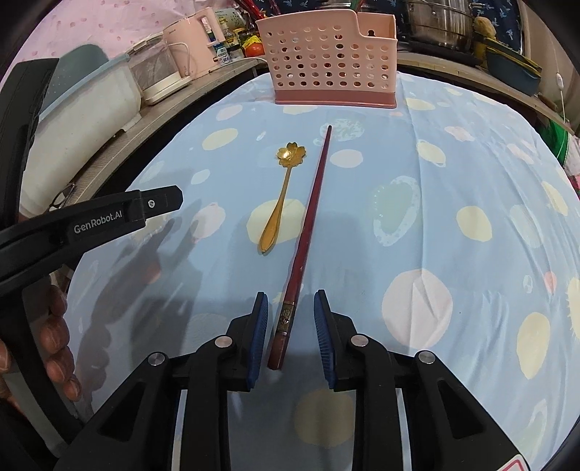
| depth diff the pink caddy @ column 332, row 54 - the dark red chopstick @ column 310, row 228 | 2.1 inches. |
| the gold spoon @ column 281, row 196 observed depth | 7.2 inches. |
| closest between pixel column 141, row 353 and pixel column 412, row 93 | Pixel column 141, row 353. |
